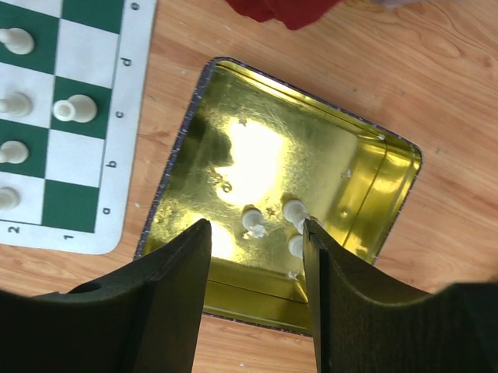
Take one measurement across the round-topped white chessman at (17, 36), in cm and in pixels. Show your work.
Actual size ≈ 1.6 cm
Edge pixels: (7, 48), (24, 30)
Apparent size = √((24 − 7)² + (48 − 30)²) = 25 px
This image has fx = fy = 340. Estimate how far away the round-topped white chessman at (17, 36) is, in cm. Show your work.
Distance from the camera = focal length × actual size ÷ apparent size = 340 × 1.6 ÷ 25 = 21.8 cm
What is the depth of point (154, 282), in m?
0.079
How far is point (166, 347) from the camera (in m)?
0.085
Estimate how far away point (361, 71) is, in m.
0.275
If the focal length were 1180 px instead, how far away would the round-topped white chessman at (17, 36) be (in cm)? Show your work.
Distance from the camera = focal length × actual size ÷ apparent size = 1180 × 1.6 ÷ 25 = 75.5 cm
